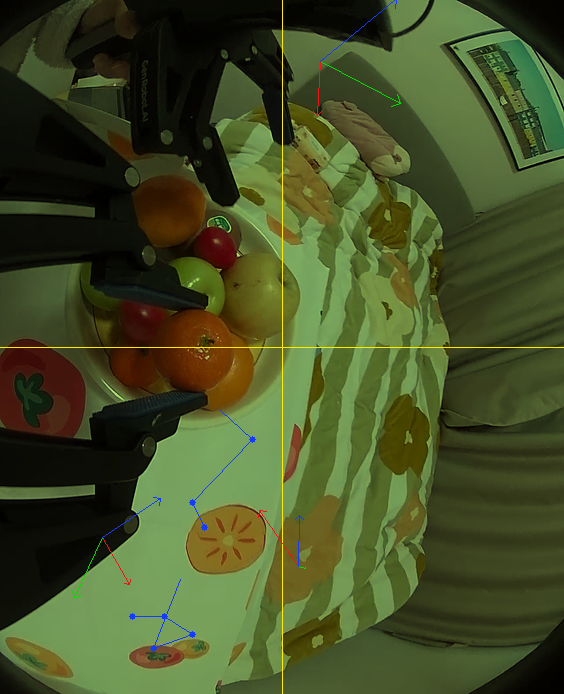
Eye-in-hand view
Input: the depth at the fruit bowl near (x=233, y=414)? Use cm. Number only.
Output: 19.2
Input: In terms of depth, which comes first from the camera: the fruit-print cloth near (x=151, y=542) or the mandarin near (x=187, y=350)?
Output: mandarin
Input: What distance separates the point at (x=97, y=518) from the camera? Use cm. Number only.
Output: 5.0
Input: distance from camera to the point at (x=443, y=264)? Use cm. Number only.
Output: 118.8
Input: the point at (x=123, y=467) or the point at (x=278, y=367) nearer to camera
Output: point at (x=123, y=467)
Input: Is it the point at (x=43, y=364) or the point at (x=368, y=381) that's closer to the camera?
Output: point at (x=43, y=364)
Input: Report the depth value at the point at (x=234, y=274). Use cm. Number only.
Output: 19.4
